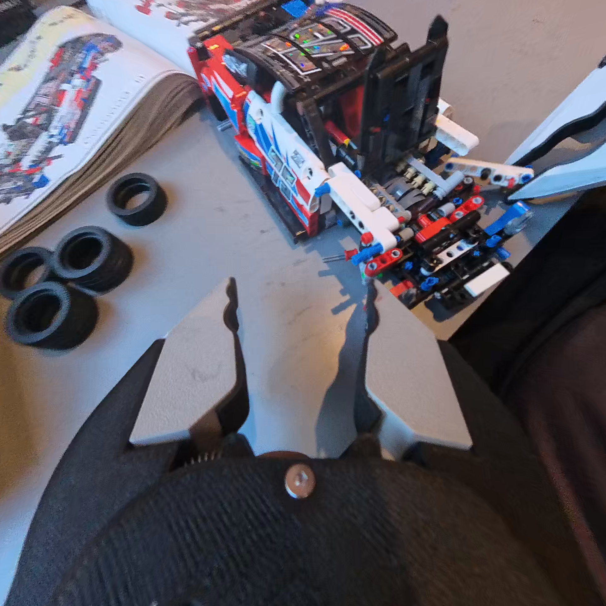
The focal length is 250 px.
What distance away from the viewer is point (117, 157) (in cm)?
22.0

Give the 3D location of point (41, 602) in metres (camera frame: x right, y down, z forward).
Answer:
(-0.040, 0.046, 0.039)

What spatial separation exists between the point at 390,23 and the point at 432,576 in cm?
41.3

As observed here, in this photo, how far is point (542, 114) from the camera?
211 millimetres

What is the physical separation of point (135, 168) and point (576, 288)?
41.8 cm

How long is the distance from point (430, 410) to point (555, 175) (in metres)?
0.186

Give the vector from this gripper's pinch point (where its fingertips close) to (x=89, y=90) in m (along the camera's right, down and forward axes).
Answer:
(-0.186, -0.171, 0.070)

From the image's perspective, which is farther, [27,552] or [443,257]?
[443,257]

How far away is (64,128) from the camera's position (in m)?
0.220

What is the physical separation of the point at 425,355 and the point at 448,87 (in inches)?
10.77

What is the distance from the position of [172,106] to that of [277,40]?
12.2cm

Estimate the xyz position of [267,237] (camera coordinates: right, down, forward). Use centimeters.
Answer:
(-2.7, -4.9, 19.3)

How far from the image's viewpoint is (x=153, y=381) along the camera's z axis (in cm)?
7.4

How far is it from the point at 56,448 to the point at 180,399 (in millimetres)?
157

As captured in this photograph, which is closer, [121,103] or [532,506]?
[532,506]

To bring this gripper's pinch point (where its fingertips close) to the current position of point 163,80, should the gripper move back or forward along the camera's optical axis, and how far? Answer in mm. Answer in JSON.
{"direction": "forward", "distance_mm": 58}

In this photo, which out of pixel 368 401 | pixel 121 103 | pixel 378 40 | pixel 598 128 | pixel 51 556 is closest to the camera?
pixel 51 556

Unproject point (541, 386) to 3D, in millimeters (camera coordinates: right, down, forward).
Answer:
(176, 62, 188)

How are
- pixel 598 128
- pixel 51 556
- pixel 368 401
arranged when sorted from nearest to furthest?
pixel 51 556
pixel 368 401
pixel 598 128

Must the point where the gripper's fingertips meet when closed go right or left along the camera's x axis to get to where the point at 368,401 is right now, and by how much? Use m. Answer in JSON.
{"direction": "right", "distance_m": 0.018}

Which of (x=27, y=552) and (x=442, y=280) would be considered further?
(x=442, y=280)

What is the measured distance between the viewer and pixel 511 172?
0.557ft

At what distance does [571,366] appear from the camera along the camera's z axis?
0.600ft

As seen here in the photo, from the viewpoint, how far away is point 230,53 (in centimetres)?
17.2

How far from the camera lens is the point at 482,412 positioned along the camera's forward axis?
0.066 m

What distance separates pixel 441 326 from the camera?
16.1cm

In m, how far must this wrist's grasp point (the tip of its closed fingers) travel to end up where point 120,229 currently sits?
0.163
